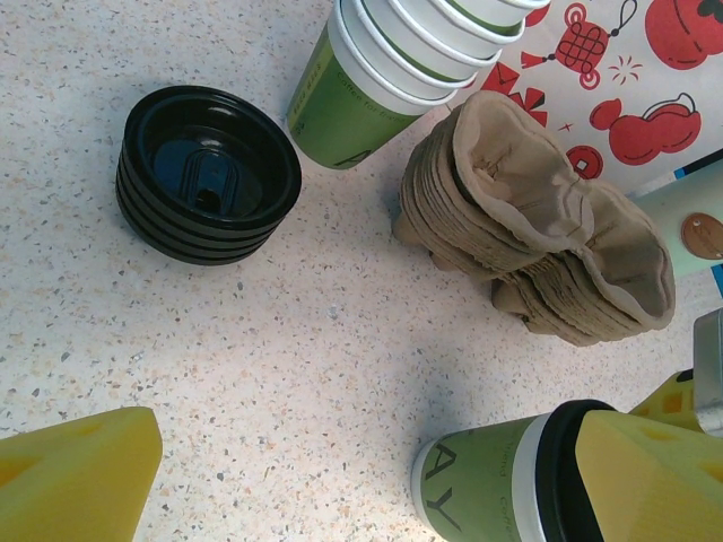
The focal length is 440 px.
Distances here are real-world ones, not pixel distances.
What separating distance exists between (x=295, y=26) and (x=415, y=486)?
364 mm

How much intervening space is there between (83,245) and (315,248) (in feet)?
0.450

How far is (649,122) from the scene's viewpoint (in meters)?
0.340

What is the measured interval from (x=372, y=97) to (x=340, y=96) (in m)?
0.021

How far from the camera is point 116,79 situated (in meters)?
0.270

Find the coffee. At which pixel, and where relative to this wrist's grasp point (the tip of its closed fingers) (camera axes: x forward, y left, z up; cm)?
(486,486), offset (12.5, -6.1, -7.3)

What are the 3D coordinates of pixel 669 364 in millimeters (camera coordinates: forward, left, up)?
(497, -352, -107)

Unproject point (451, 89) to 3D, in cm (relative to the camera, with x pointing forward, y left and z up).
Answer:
(23.4, -4.8, 9.7)

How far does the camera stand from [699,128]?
0.321m

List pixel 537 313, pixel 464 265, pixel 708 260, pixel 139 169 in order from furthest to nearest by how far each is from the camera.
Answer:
1. pixel 708 260
2. pixel 537 313
3. pixel 464 265
4. pixel 139 169

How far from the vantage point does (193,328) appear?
0.245 m

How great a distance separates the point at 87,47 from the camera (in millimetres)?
267

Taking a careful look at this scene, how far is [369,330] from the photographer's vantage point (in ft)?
0.998

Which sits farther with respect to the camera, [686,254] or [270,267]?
[686,254]

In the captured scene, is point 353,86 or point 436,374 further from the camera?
point 436,374

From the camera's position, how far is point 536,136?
12.21 inches

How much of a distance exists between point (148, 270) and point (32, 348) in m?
0.064

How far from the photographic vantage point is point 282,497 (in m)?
0.239
